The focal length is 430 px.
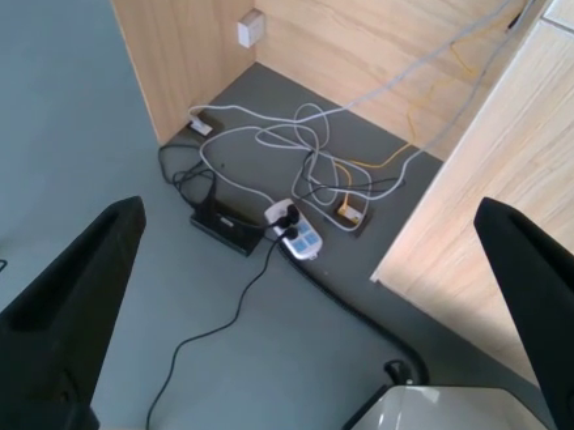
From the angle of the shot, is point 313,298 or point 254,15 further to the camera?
point 254,15

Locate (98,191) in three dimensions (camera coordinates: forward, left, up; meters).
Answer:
(1.169, 0.498, 0.061)

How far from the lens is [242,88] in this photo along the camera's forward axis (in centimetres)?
133.9

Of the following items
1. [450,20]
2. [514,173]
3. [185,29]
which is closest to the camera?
[514,173]

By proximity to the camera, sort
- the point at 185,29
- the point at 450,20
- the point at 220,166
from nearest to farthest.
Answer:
the point at 450,20 → the point at 185,29 → the point at 220,166

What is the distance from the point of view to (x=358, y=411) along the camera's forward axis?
95.2 cm

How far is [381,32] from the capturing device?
1.084 metres

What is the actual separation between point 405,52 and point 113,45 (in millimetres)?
921

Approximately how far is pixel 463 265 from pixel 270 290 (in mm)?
454

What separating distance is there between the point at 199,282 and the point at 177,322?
10.6 cm

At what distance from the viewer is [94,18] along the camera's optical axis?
1469mm

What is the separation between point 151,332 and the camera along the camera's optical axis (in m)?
1.006

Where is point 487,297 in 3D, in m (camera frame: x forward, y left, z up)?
(0.849, -0.387, -0.160)

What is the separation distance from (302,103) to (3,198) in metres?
0.855

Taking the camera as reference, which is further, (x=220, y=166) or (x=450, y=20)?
(x=220, y=166)

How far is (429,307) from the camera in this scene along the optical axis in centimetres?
100.7

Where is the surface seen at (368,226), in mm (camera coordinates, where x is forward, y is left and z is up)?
(1154, -214, -32)

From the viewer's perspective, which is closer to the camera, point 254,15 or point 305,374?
point 305,374

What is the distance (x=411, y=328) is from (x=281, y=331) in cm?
30.6

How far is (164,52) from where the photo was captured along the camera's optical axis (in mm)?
1072

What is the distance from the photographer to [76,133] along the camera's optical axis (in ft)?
4.105

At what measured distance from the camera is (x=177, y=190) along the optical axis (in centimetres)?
118.2

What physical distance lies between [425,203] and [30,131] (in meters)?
1.102
